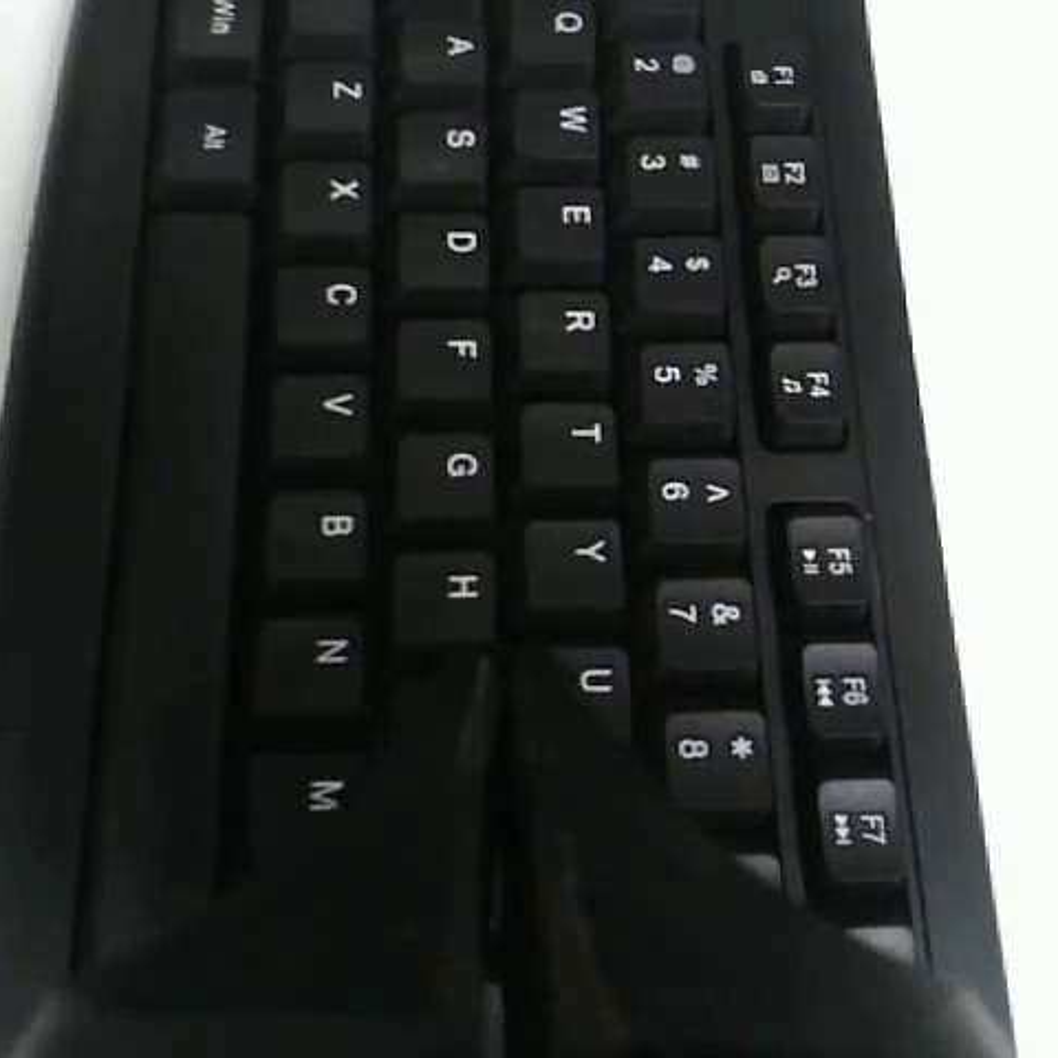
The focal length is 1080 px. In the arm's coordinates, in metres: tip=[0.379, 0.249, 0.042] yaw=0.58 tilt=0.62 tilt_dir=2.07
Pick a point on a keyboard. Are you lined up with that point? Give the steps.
Keyboard: pixel (457, 325)
Going straight down, the gripper lands at: (481, 785)
Error right in the image ≈ -0.004 m
Error up in the image ≈ 0.071 m
Image right, in the arm's axes = (cos(yaw), sin(yaw)) = (cos(0.58), sin(0.58)) = (0.836, 0.548)
Image up, in the arm's axes = (-sin(yaw), cos(yaw)) = (-0.548, 0.836)
Move = error right × image right + error up × image up = -0.004 × (0.836, 0.548) + 0.071 × (-0.548, 0.836) = (-0.042, 0.057) m
Target = tip + move = (0.379, 0.249) + (-0.042, 0.057) = (0.337, 0.306) m
Length of the move = √((-0.042)² + 0.057²) = 0.071 m
Lined up (within 0.02 m)? 0.071 ≥ 0.02, so no
